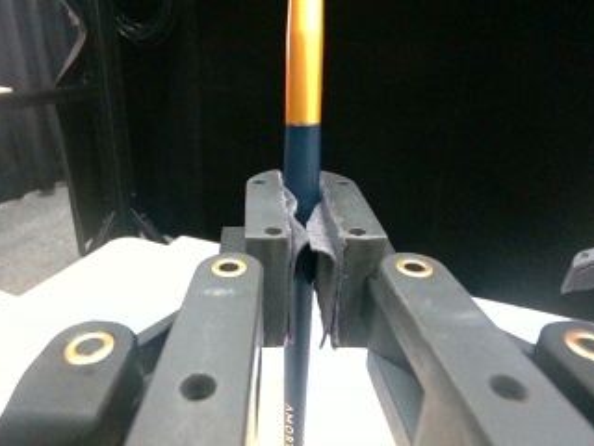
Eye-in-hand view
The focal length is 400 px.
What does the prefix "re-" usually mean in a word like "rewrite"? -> It usually means "again".
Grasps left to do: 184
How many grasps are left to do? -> There are 184 grasps left to do.
Find the depth of the spot at 257,309. Use centimeters. Use a full sentence. -> In this image, the depth of the spot at 257,309 is roughly 6 centimeters.
how far away is the spot at 73,290 from the camera in this shot
Use centimeters. Use a full sentence. -> The photo places the spot at 73,290 at a depth of 42 centimeters.
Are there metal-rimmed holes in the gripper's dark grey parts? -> Yes, there are.
So which is further, the spot at 431,220 or the spot at 563,112? Use a full sentence. -> Of the spot at 431,220 and the spot at 563,112, the one sitting further away is the spot at 431,220.
Which is farther from the spot the photo was taken from, the pen near 303,140 or the spot at 149,142? Use a full sentence. -> Seen from the camera, of the pen near 303,140 and the spot at 149,142 the further one is the spot at 149,142.
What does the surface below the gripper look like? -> It is a plain, bright white surface.
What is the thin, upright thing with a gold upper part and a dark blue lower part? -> A pen, pencil or similar stick
